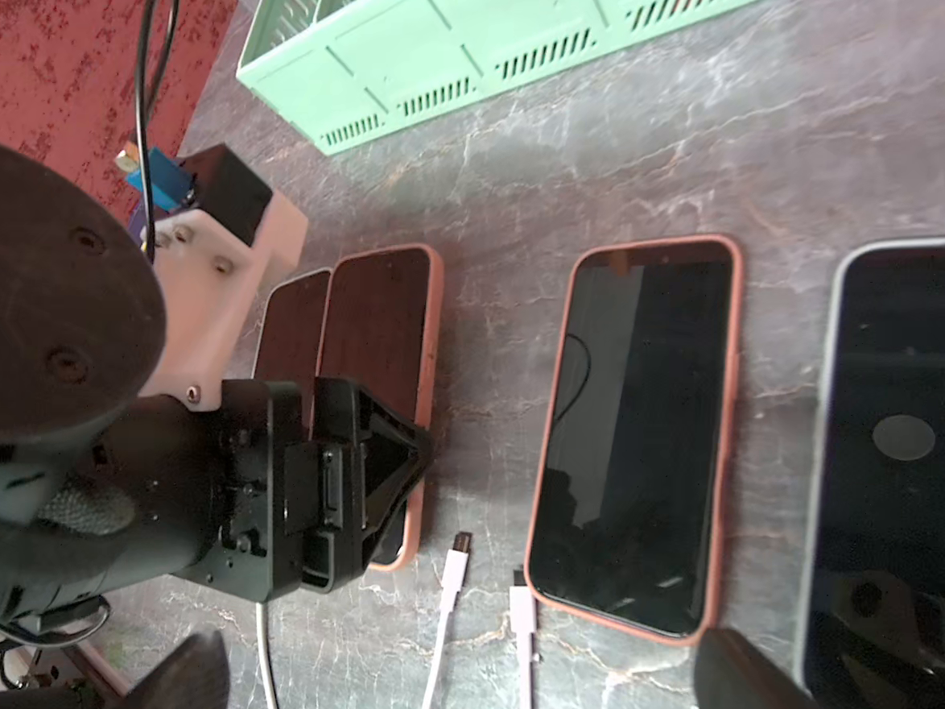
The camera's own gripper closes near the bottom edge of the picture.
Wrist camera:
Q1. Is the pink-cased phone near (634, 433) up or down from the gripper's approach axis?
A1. Go down.

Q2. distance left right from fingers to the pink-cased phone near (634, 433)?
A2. Probably 7.3cm to the right.

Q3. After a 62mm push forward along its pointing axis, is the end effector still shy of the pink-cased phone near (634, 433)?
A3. yes

